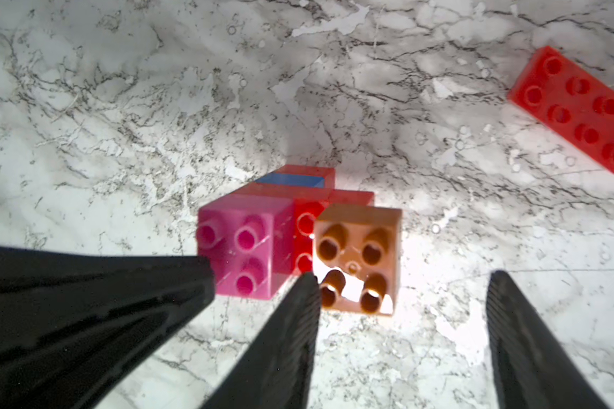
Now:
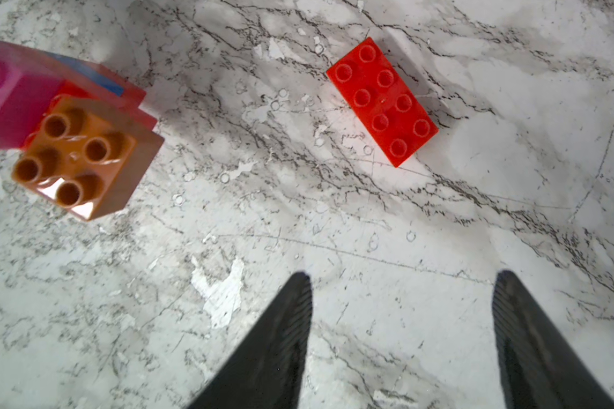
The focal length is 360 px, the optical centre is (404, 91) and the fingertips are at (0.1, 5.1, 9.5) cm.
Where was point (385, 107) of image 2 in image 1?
[590, 116]
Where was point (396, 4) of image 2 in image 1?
out of view
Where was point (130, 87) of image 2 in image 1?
[326, 172]
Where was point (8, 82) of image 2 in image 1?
[268, 229]
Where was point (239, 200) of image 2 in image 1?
[456, 246]
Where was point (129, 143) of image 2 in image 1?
[391, 234]
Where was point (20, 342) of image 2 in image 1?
[316, 407]
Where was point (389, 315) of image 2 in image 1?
out of view
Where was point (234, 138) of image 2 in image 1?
[431, 189]
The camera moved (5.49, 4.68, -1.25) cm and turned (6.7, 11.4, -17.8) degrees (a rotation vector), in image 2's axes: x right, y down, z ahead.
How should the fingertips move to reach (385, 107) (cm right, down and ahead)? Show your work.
In image 1: (590, 116)
Lens distortion: small
Corrected for the turn = (590, 116) rotated by (-6.7, -11.4, 17.8) degrees = (489, 197)
Parallax in x = 489 - 385 = 104 px
Pixels from centre = 489 - 404 = 85 px
Depth = (focal length * move right - pixels from centre * move ahead) / parallax = (360 * 5.49 - 85 * (-1.25)) / 104 = (1976.4 - (-106.25)) / 104 = 2082.65 / 104 = 20.0 cm
Right of the camera = (x - centre x) * depth / focal length = (385 - 404) * 20.0 / 360 = -1.1 cm
Down from the camera = (y - centre y) * depth / focal length = (107 - 91) * 20.0 / 360 = 0.9 cm
From the fingertips = (right, down, depth) - fingertips = (-1.1, 0.9, 20.0) - (0.1, 5.1, 9.5) = (-1.2, -4.2, 10.5) cm
If I closed now, would that point be between the fingertips? no
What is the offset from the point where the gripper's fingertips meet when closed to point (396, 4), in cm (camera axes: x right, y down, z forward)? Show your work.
In image 1: out of view, so can't triangulate
Estimated depth: about 23.0 cm
Right of the camera: about -0.6 cm
Down from the camera: about -5.2 cm
From the fingertips = (right, down, depth) - fingertips = (-0.6, -5.2, 23.0) - (0.1, 5.1, 9.5) = (-0.7, -10.3, 13.5) cm
If I closed now, would that point be between the fingertips? no
